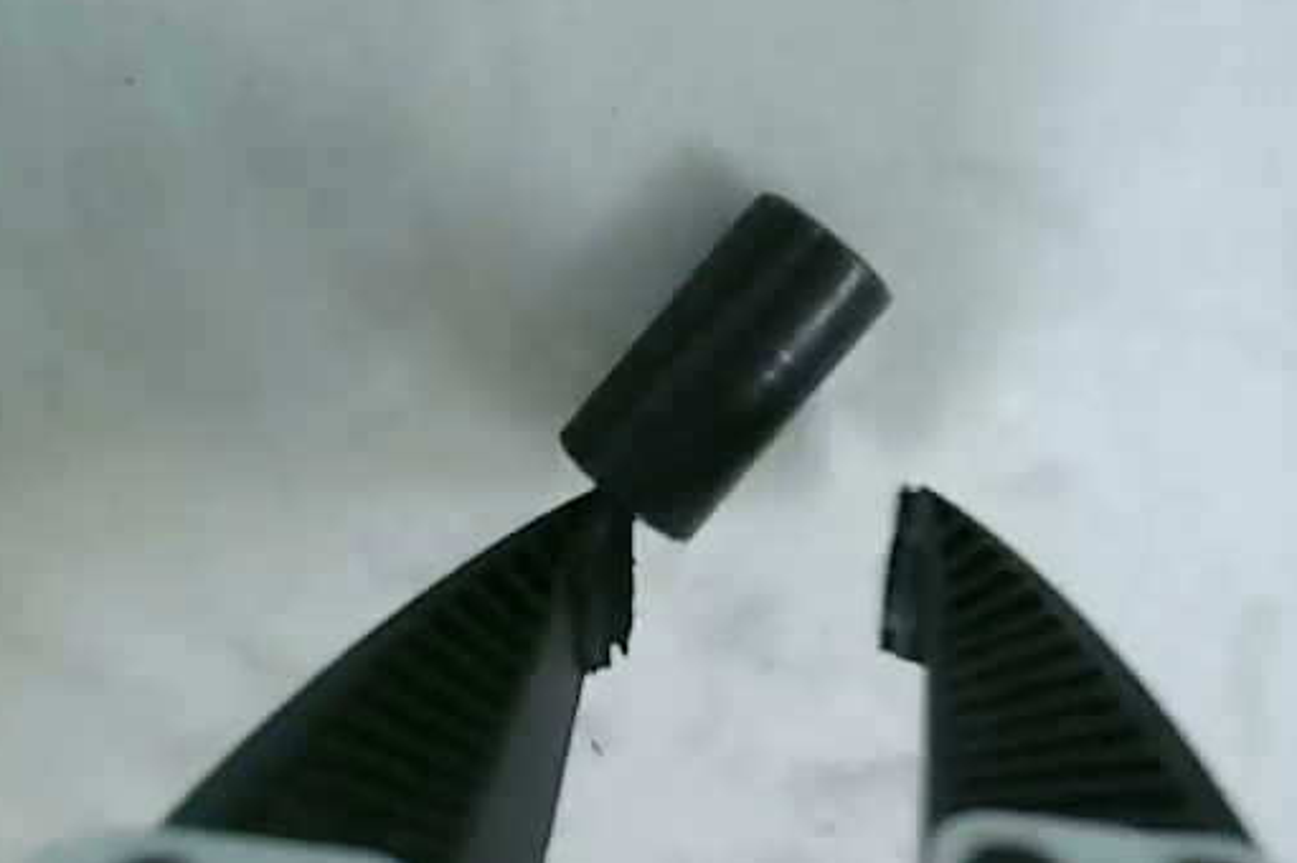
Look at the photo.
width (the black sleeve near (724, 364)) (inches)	0.7
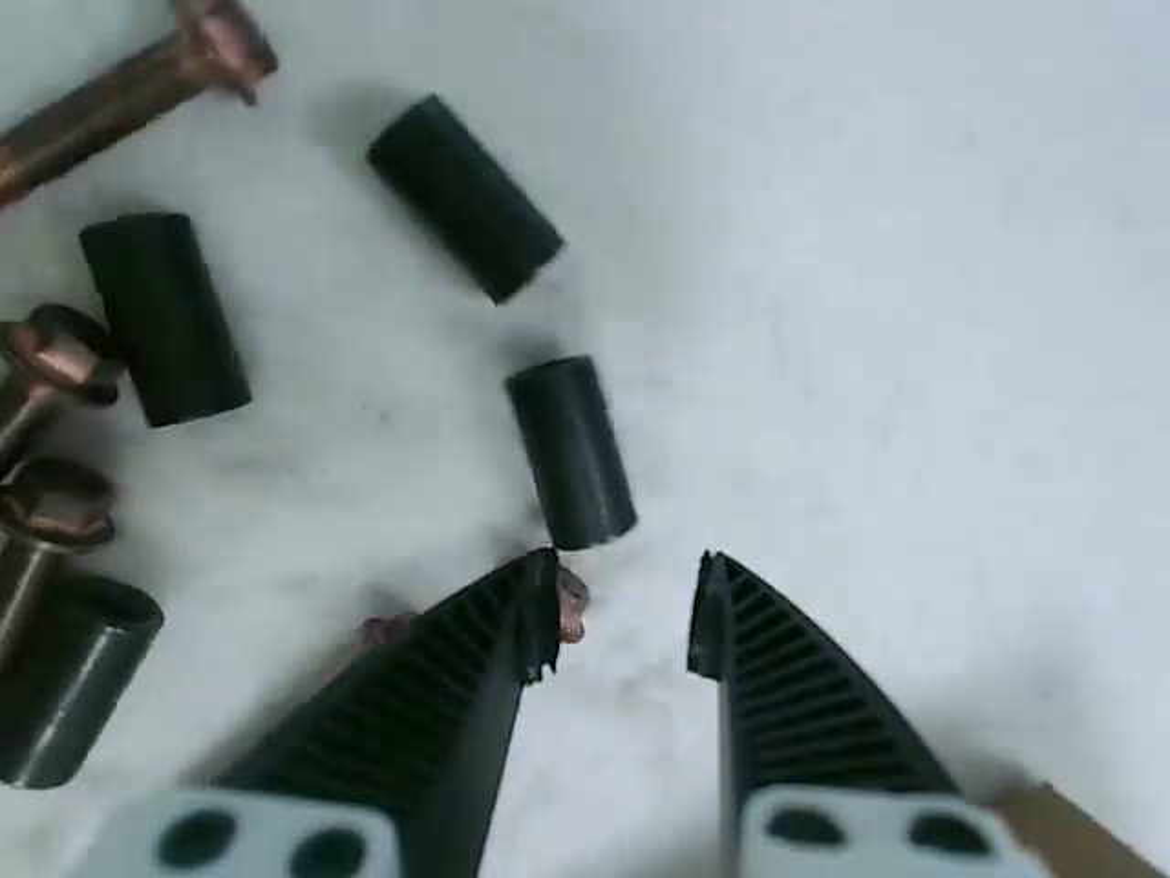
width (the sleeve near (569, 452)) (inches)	0.7
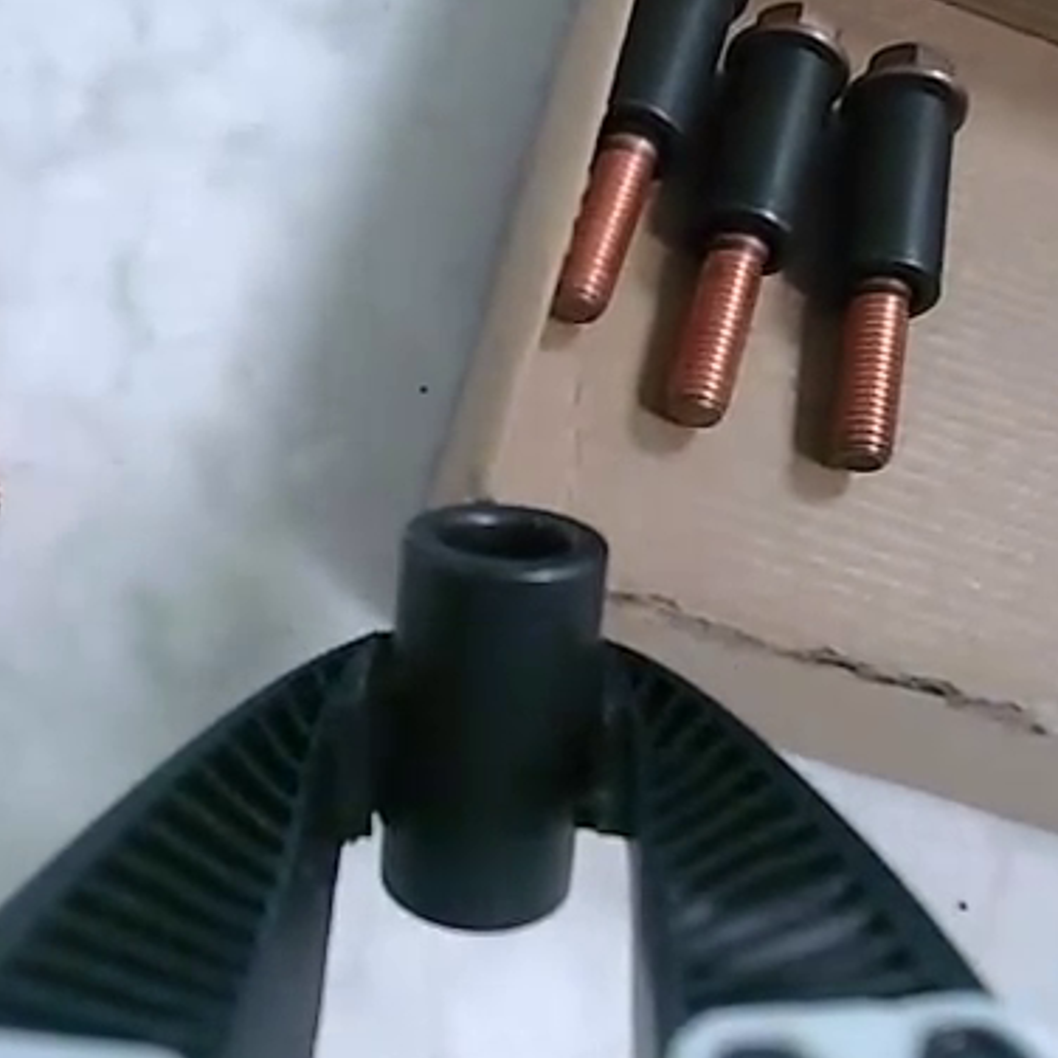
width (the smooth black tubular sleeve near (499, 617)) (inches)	0.8
